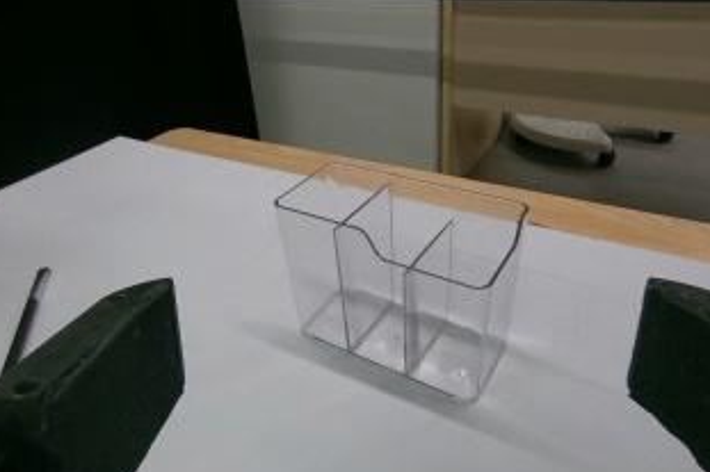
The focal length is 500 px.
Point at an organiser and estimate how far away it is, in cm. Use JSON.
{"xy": [402, 245], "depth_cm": 31.8}
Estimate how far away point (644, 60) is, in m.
1.194
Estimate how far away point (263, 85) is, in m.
1.783
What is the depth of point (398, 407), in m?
0.282
